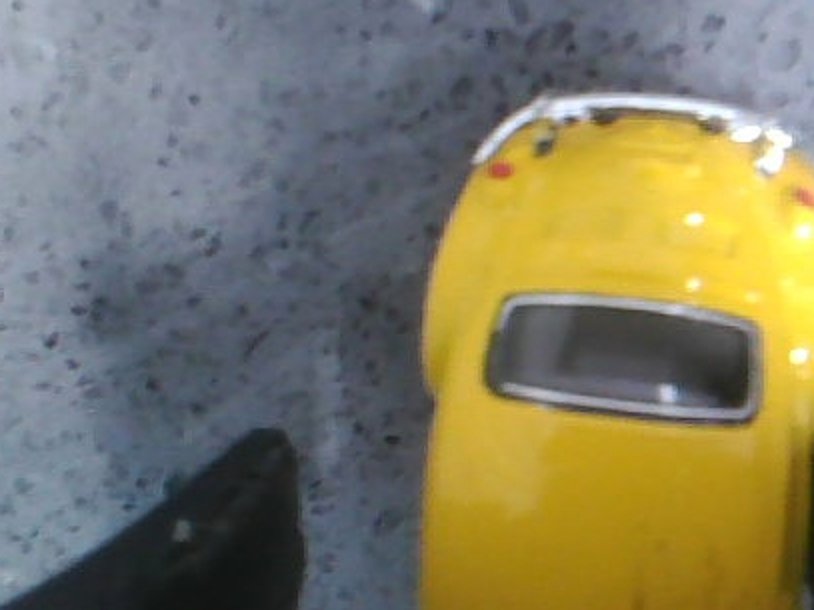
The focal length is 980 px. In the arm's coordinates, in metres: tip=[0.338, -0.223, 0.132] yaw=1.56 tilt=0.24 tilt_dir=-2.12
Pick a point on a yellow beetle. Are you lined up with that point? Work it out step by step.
Yellow beetle: pixel (639, 313)
Where the gripper would land: (545, 542)
Error right in the picture ≈ 0.011 m
Error up in the picture ≈ 0.035 m
Picture right, in the arm's axes = (cos(yaw), sin(yaw)) = (cos(1.56), sin(1.56)) = (0.011, 1.000)
Picture up, in the arm's axes = (-sin(yaw), cos(yaw)) = (-1.000, 0.011)
Move = error right · picture right + error up · picture up = 0.011 · (0.011, 1.000) + 0.035 · (-1.000, 0.011) = (-0.035, 0.011) m
Target = tip + move = (0.338, -0.223) + (-0.035, 0.011) = (0.303, -0.212) m
Length of the move = √((-0.035)² + 0.011²) = 0.037 m
Lined up (within 0.02 m)? 0.037 ≥ 0.02, so no
